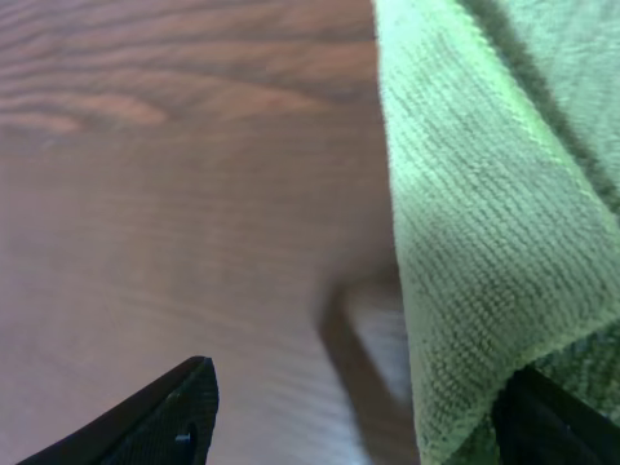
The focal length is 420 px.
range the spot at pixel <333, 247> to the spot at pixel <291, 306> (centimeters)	2
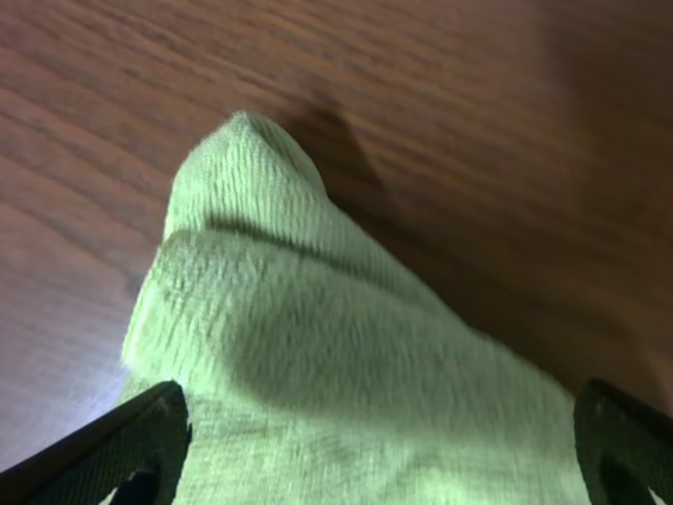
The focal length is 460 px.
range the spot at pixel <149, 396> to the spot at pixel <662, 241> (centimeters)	17
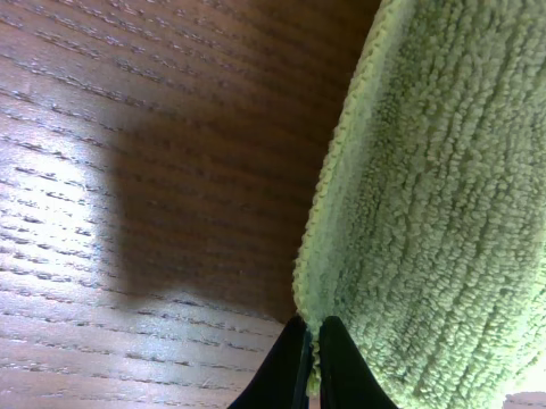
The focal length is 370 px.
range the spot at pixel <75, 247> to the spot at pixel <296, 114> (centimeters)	6
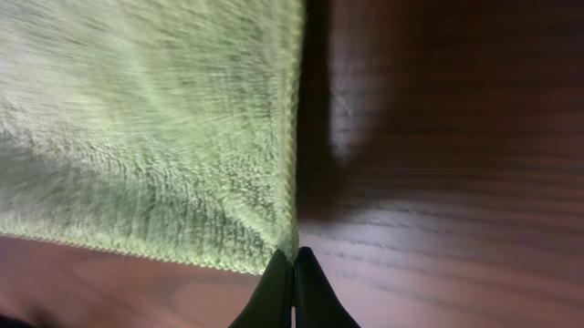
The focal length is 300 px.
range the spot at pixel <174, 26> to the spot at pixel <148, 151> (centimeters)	5
